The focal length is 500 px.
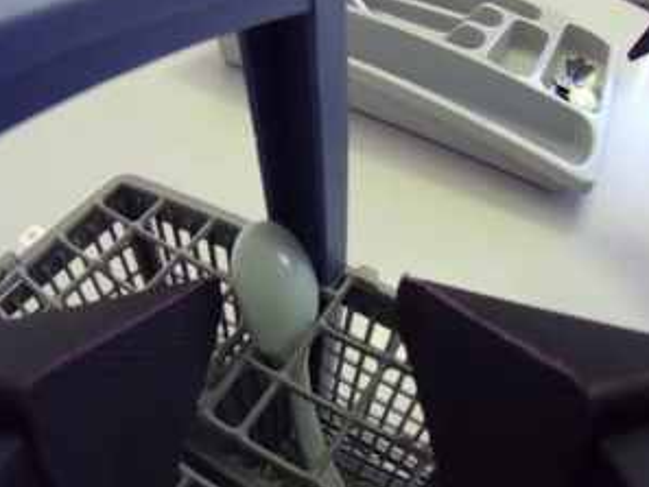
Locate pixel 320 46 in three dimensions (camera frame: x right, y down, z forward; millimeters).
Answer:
(-1, -31, 75)

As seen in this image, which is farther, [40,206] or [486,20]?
[486,20]

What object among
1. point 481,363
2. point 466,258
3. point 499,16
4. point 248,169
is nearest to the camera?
point 481,363

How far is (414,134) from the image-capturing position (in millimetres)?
372

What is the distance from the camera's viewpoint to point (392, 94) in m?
0.340

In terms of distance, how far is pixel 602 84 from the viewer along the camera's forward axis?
0.394m

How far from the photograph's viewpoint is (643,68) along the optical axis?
484 millimetres

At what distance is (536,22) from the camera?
0.439m

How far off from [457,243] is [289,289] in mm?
209

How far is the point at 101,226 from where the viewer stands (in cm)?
15.0

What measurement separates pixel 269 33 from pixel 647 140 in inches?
17.47

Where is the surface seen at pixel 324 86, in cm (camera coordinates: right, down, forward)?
(0.0, -2.7, 8.2)

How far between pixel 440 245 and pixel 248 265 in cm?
20.9

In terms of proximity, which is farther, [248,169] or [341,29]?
[248,169]

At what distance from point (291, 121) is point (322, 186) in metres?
0.017

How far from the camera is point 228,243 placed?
147 mm

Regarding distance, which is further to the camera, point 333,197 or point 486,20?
point 486,20

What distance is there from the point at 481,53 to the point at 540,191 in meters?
0.130

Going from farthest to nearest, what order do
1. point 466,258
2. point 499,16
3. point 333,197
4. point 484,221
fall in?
point 499,16 → point 484,221 → point 466,258 → point 333,197

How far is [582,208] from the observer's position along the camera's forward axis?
12.79 inches

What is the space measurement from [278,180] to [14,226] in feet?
0.896

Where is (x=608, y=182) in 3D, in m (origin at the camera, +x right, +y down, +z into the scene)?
(0.226, -0.040, 0.345)

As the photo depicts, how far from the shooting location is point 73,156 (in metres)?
0.340
